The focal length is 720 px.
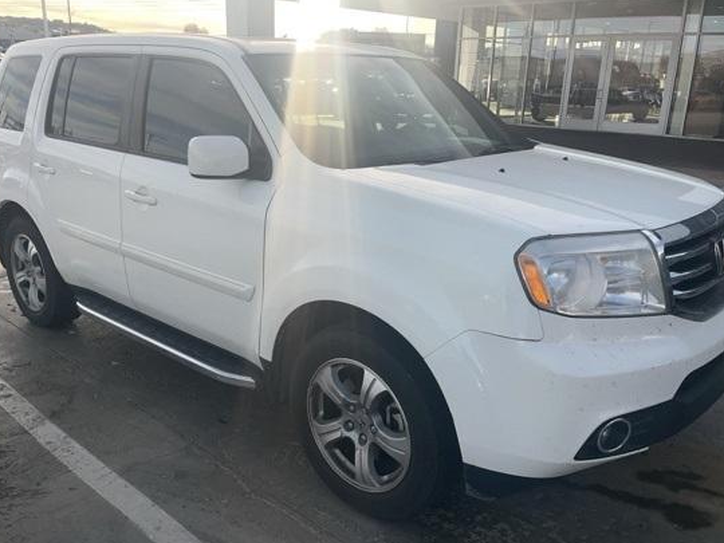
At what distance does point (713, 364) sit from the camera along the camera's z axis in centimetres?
275

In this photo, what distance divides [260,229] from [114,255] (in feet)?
4.21

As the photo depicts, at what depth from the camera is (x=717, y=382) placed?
2782 millimetres

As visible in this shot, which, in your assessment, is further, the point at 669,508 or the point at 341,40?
the point at 341,40

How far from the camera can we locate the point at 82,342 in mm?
4831

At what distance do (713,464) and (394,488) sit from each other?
1.67 m

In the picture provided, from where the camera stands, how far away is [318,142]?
320 centimetres

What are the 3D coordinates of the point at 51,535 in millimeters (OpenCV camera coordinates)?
(-1239, 1054, 2859)

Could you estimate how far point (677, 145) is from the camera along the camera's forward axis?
1777cm

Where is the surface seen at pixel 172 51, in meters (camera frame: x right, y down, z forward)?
(-0.97, -1.12, 3.68)

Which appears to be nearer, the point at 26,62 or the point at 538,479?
the point at 538,479

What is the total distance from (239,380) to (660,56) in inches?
746

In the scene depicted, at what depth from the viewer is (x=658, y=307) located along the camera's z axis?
8.36 feet

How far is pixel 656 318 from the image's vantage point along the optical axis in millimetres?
2535

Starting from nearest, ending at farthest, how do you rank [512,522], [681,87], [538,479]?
[538,479], [512,522], [681,87]

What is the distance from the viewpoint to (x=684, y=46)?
18.7 m

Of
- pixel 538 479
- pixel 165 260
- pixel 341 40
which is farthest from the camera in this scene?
pixel 341 40

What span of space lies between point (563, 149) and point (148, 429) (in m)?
2.72

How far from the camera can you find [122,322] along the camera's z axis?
3974mm

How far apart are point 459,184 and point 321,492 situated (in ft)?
4.83

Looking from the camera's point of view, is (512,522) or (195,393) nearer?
(512,522)

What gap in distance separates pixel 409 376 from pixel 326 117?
4.47 ft

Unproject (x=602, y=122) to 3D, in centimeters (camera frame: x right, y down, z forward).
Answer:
(675, -418, 2041)
